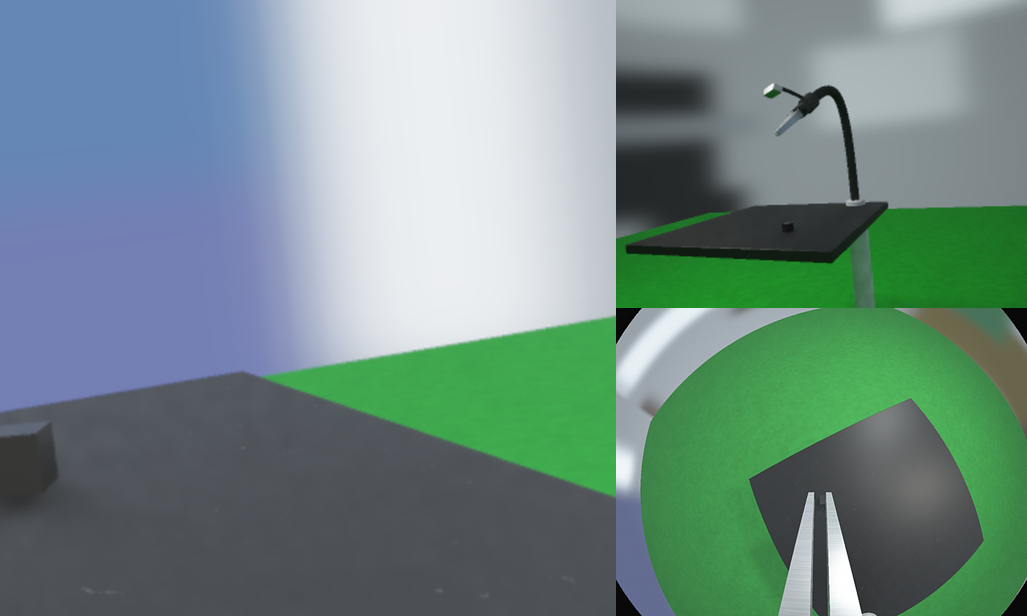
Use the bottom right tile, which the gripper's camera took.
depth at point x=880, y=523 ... 393 mm
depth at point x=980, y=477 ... 971 mm
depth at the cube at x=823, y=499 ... 410 mm
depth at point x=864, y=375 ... 1495 mm
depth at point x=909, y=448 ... 445 mm
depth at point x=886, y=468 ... 438 mm
